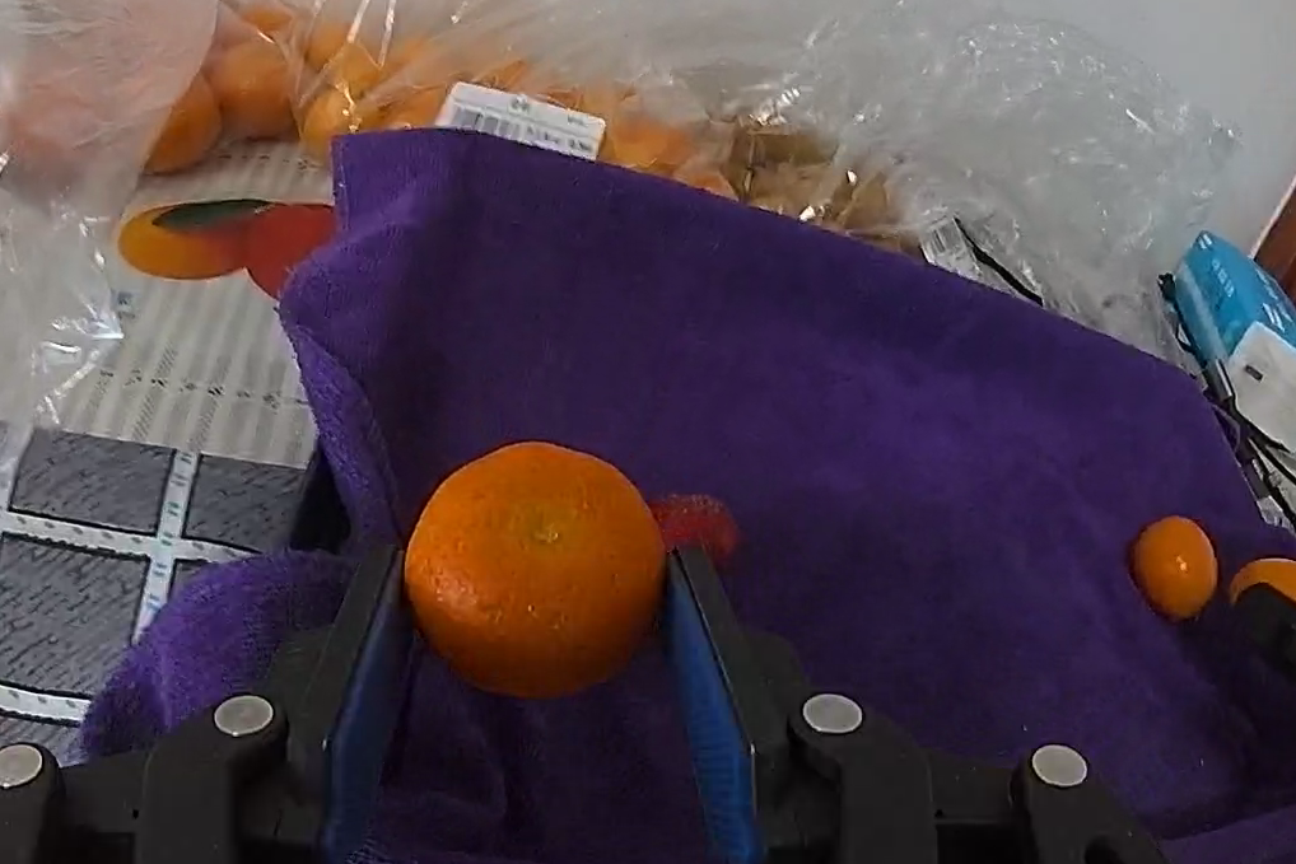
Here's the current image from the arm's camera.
<question>To find the small orange at (1174, 565) in a copy of this photo flipped top-to-bottom, should you look on the left or right?</question>
<answer>Right</answer>
<question>Supposing the image were spun a quarter turn four times, would the small orange at (1174, 565) lie to the right or left of the dimpled mandarin at (534, 568)?</question>
<answer>Right</answer>
<question>In 'the small orange at (1174, 565) is ___ the camera than the dimpled mandarin at (534, 568)', which phrase, farther from or closer to, would make the sentence right?</question>
<answer>Farther from</answer>
<question>A time-of-flight sensor at the camera times light round trips. Which gives the longer round trip: the dimpled mandarin at (534, 568) or the small orange at (1174, 565)?</question>
<answer>The small orange</answer>
<question>Does the part of the purple towel at (867, 400) fall inside the left half of the frame?</question>
<answer>No</answer>
